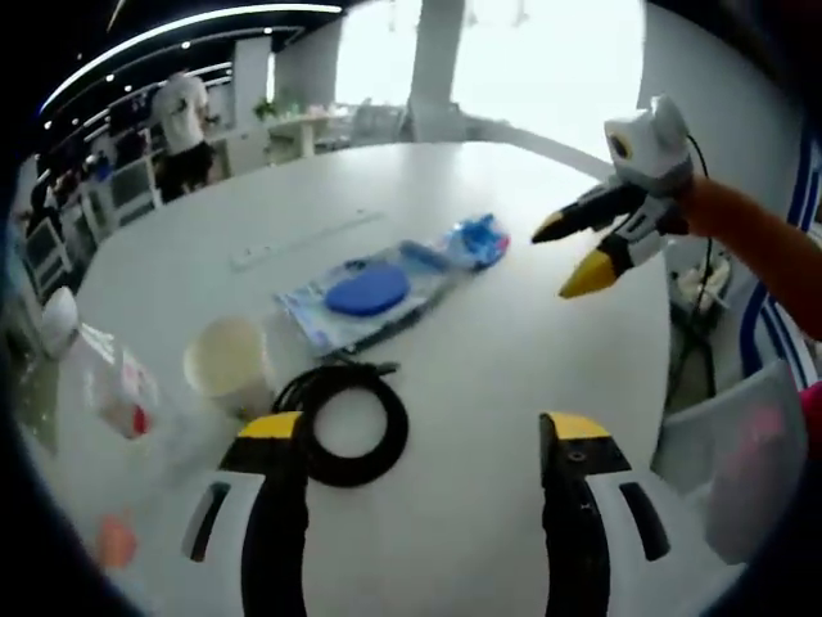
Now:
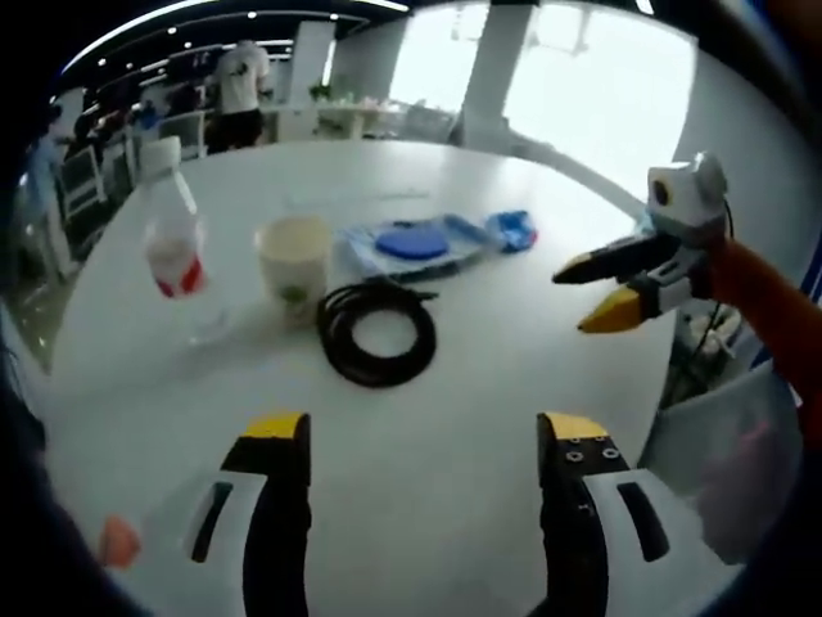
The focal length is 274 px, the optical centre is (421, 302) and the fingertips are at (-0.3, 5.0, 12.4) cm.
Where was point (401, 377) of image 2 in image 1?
[376, 472]
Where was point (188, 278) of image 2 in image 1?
[137, 423]
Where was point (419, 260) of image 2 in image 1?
[376, 315]
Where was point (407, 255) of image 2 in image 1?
[362, 310]
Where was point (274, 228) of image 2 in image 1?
[203, 341]
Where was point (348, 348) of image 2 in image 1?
[315, 451]
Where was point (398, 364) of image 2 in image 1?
[371, 460]
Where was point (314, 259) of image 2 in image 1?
[249, 377]
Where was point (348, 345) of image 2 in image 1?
[314, 447]
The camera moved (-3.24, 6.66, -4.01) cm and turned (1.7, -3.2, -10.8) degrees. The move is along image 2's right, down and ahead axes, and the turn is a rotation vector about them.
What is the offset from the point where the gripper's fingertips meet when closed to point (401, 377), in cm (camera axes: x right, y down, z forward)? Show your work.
In image 1: (376, 472)
Lens distortion: too large to triangulate
Depth by eye ≈ 21.3 cm
Right of the camera ≈ -1.6 cm
Down from the camera ≈ 6.0 cm
From the fingertips = (right, down, depth) - fingertips = (-1.6, 6.0, 21.3) - (-0.3, 5.0, 12.4) = (-1.3, 1.0, 8.9) cm
Between the fingers? no
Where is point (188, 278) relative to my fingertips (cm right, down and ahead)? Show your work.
In image 1: (137, 423)
Lens distortion: too large to triangulate
Depth by eye ≈ 14.5 cm
Right of the camera ≈ -17.1 cm
Down from the camera ≈ -1.8 cm
From the fingertips = (right, down, depth) - fingertips = (-17.1, -1.8, 14.5) - (-0.3, 5.0, 12.4) = (-16.8, -6.8, 2.1) cm
Between the fingers? no
